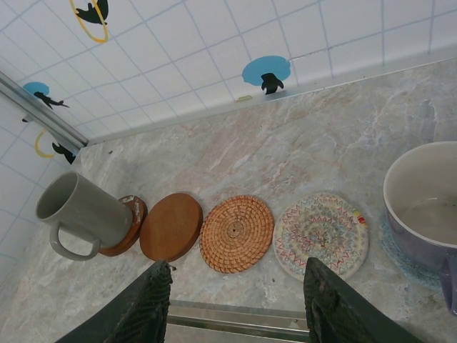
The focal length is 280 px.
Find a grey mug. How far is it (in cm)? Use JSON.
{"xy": [82, 210], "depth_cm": 38.5}
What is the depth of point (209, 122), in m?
0.538
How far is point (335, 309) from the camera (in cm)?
6.7
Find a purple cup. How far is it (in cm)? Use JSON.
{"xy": [425, 204], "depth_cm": 27.3}
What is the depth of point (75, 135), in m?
0.763
